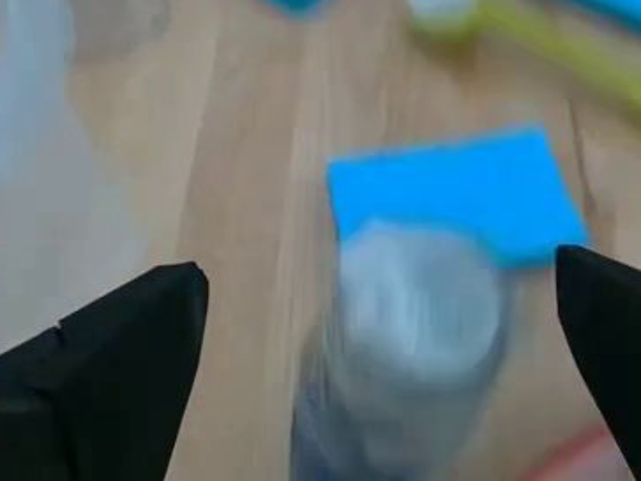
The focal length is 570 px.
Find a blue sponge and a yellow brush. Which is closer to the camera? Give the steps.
Blue sponge: pixel (481, 188), depth ≈ 25.4 cm
Yellow brush: pixel (452, 13), depth ≈ 29.1 cm
Comparison: 25.4 < 29.1
Closer: blue sponge
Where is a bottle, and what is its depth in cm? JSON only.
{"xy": [407, 345], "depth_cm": 7.9}
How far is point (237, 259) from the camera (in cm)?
25.8
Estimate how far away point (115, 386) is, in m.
0.071
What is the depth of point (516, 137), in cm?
26.6
